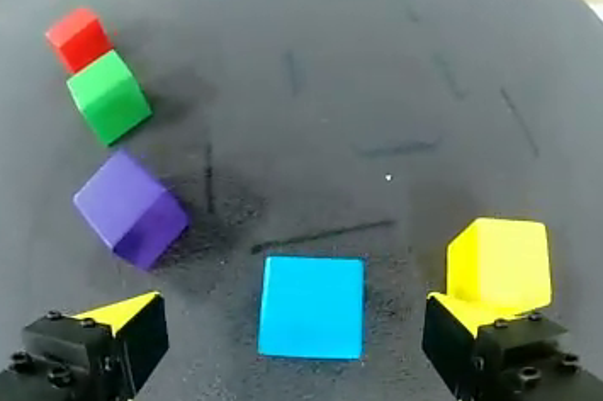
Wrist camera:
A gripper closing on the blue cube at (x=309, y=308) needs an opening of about 3.1 cm.
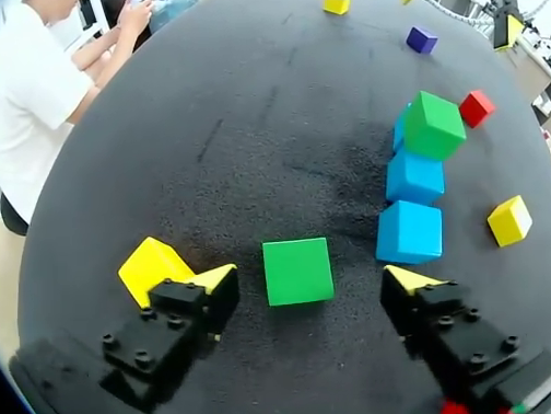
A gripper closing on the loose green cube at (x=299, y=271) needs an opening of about 3.2 cm.
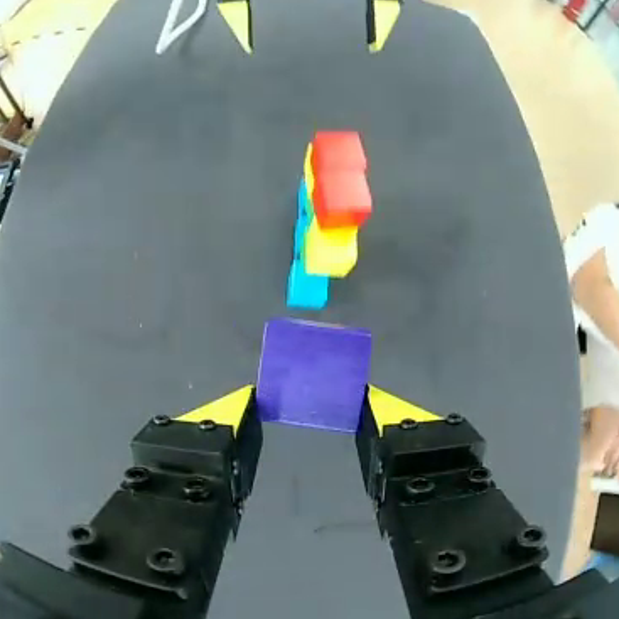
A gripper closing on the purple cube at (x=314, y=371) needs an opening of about 2.8 cm.
